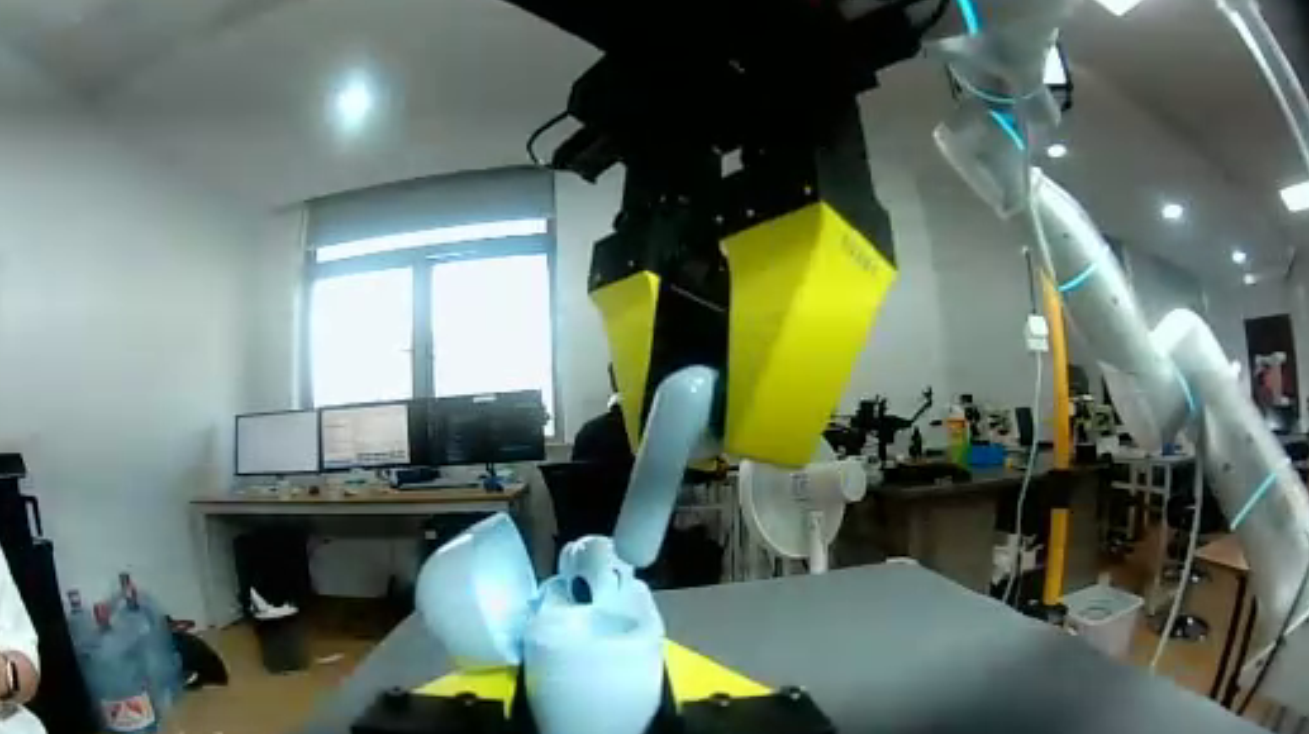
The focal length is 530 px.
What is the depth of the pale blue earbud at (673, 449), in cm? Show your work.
Actual size ~ 3.4 cm
Edges: (639, 566), (698, 367)
Apparent size = sqrt((698 - 639)**2 + (566 - 367)**2) = 208 px
Depth = focal length * actual size / apparent size = 530 * 3.4 / 208 = 8.7 cm
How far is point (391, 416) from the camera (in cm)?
254.6
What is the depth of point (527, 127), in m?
2.440
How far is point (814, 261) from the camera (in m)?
0.069
